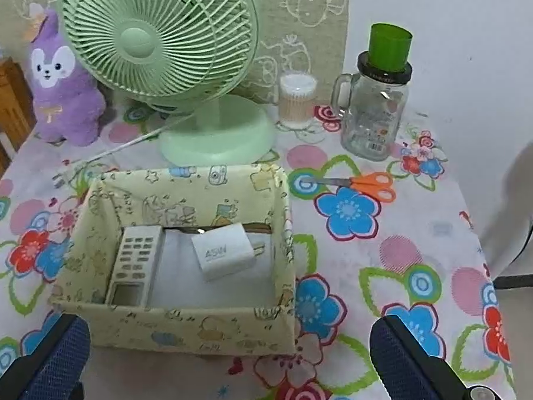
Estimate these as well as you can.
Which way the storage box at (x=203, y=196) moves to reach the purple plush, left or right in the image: left.
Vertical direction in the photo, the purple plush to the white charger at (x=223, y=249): down.
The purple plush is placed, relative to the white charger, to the left in this shot.
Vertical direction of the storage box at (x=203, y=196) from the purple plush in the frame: down
